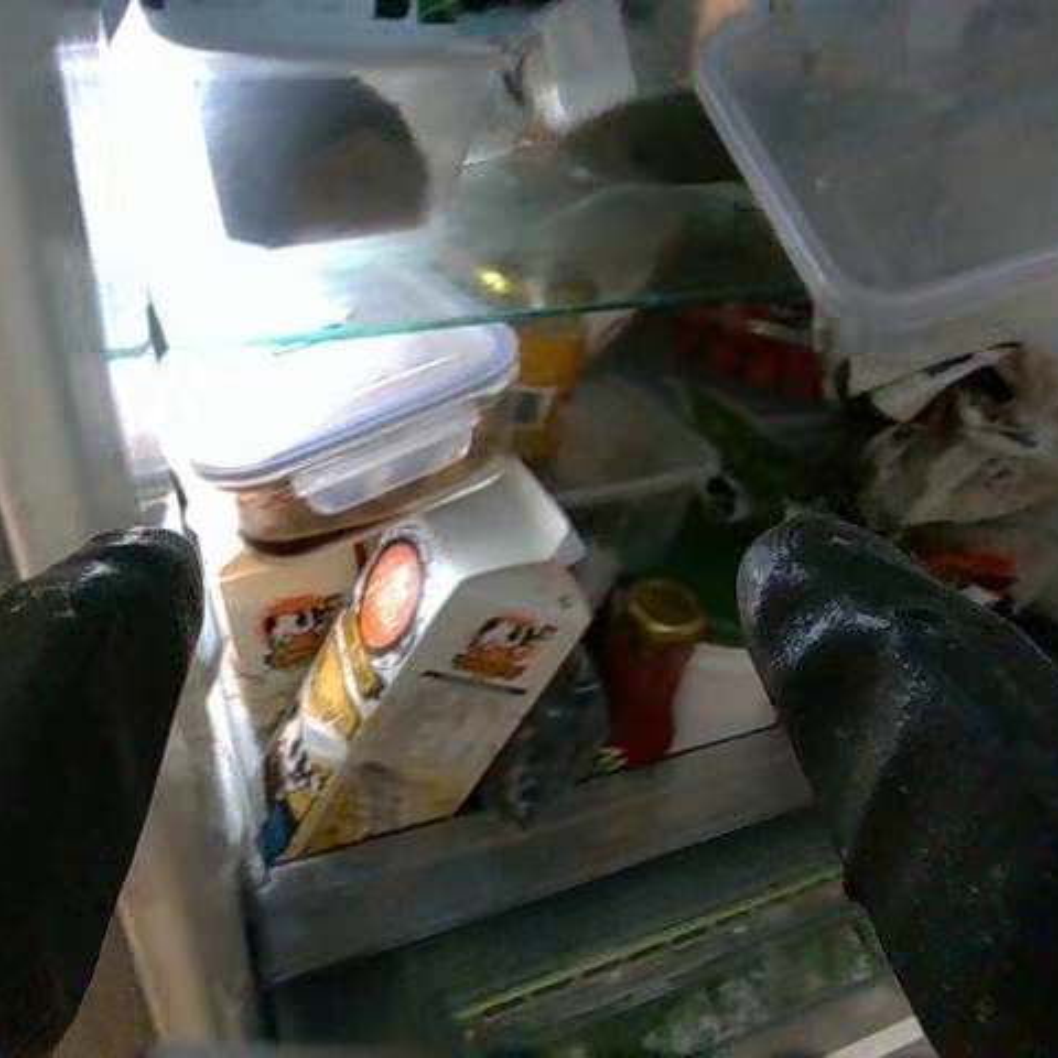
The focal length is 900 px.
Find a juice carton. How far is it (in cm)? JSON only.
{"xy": [419, 662], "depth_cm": 35.2}
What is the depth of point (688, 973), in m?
0.483
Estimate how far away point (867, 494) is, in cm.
47.5
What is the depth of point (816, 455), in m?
0.487
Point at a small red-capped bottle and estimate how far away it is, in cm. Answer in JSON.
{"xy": [655, 662], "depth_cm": 41.7}
